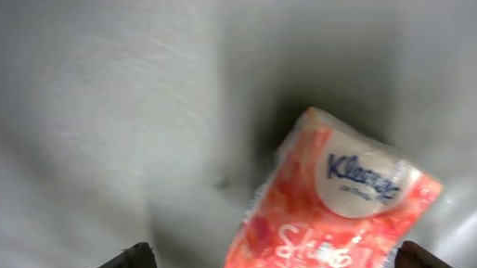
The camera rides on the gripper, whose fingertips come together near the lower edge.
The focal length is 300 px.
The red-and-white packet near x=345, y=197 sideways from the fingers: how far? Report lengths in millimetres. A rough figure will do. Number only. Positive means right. 24
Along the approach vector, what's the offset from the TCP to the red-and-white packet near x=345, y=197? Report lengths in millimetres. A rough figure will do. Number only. 16
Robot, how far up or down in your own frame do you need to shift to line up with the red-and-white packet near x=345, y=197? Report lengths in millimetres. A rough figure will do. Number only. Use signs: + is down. -13
